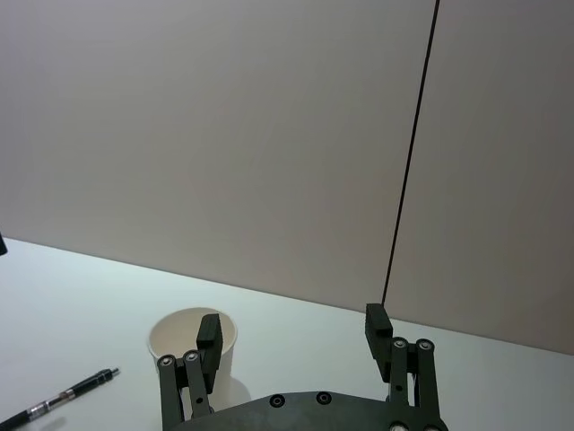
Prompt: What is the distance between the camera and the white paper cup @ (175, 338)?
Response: ~378 millimeters

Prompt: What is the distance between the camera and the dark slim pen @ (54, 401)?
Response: ~390 millimeters

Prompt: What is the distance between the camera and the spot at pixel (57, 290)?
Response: ~597 millimeters

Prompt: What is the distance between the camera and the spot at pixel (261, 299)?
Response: ~599 millimeters

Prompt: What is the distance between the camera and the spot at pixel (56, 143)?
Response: ~632 millimeters

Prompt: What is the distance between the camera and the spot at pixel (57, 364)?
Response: ~458 millimeters

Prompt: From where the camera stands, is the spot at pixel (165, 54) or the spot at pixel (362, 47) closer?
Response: the spot at pixel (362, 47)

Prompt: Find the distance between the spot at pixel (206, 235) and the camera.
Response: ~614 millimeters

